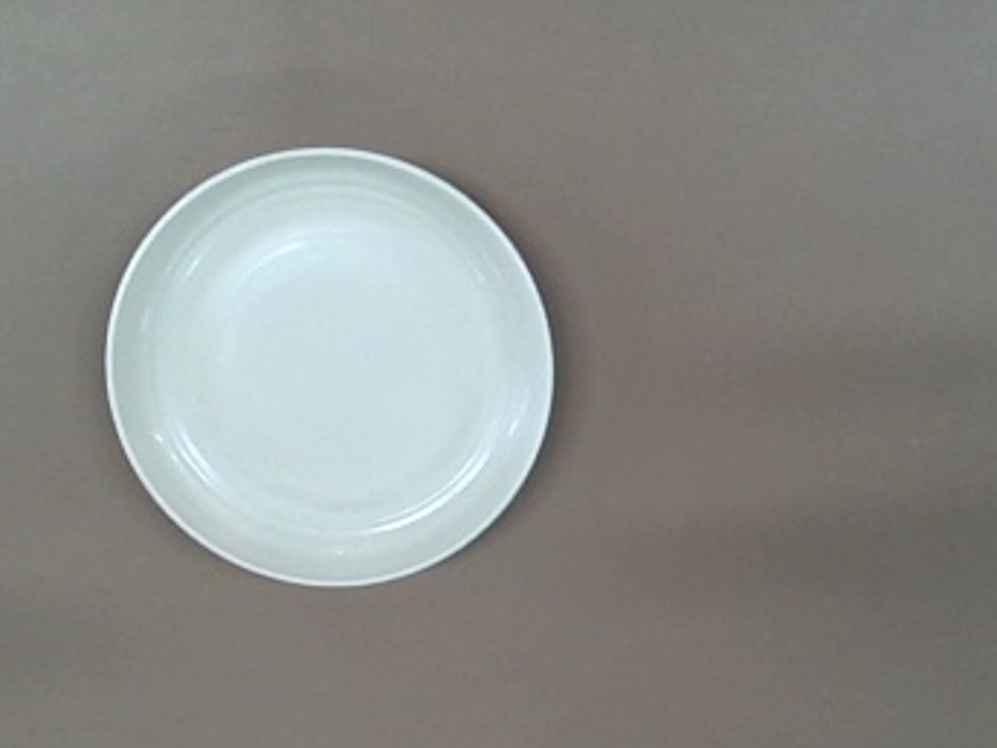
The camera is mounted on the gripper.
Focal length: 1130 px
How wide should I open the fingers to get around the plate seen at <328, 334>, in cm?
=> 19.8
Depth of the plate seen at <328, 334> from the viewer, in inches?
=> 20.3
